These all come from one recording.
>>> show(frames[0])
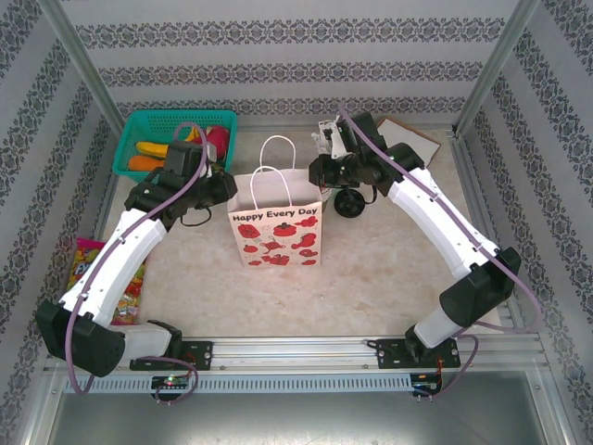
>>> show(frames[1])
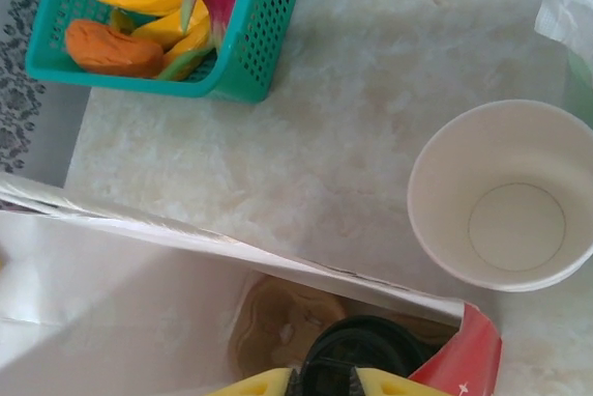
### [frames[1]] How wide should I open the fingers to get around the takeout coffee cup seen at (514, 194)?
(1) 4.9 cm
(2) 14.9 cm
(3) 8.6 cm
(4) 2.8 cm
3

